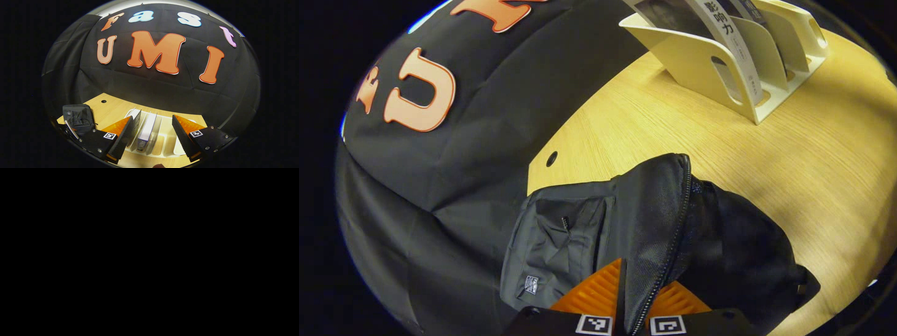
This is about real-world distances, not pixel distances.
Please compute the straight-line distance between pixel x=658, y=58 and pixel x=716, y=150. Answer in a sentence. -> It's about 203 mm.
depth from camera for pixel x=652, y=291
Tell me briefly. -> Close to 80 mm.
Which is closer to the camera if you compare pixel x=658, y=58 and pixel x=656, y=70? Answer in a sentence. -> Pixel x=658, y=58 sits closer.
